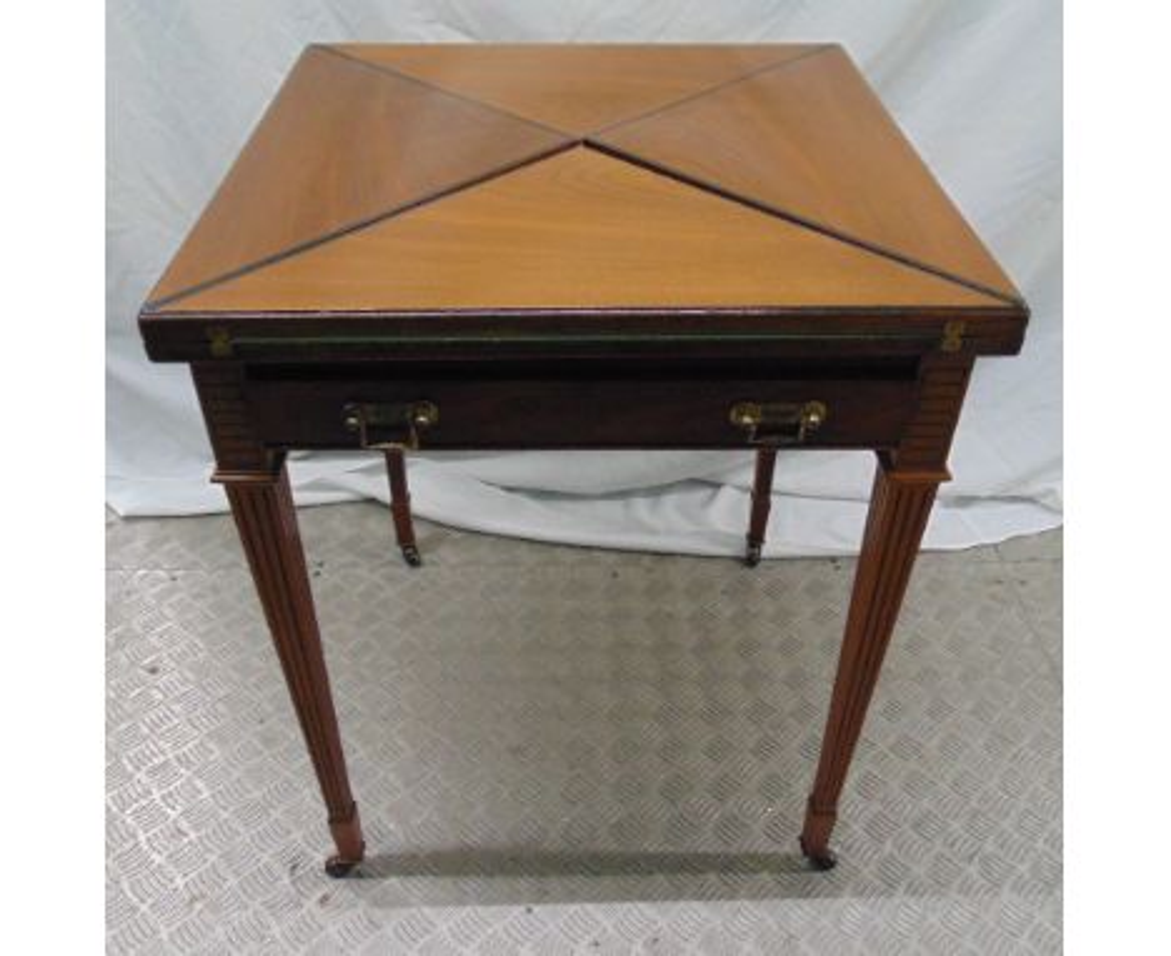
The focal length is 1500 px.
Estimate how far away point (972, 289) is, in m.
0.936
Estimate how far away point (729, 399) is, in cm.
96.0
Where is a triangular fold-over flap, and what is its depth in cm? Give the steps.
Position in the image: (589, 254)
Edge pixels: (183, 299), (994, 299)
Size in pixels = 994 - 183 = 811 px
Real size ≈ 52.1 cm
Distance from the camera = focal length × real size / size in pixels = 1500 × 52.1 / 811 = 96.4 cm
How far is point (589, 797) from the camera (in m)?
1.328
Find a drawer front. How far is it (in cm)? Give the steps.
Position in the image: (584, 411)
Edge pixels: (253, 411), (909, 411)
Size in pixels = 909 - 253 = 656 px
Real size ≈ 42.2 cm
Distance from the camera = focal length × real size / size in pixels = 1500 × 42.2 / 656 = 96.5 cm
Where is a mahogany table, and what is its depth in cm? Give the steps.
Position in the image: (576, 301)
Edge pixels: (148, 301), (1027, 309)
Size in pixels = √((1027 - 148)² + (309 - 301)²) = 879 px
Real size ≈ 57.0 cm
Distance from the camera = focal length × real size / size in pixels = 1500 × 57.0 / 879 = 97.3 cm
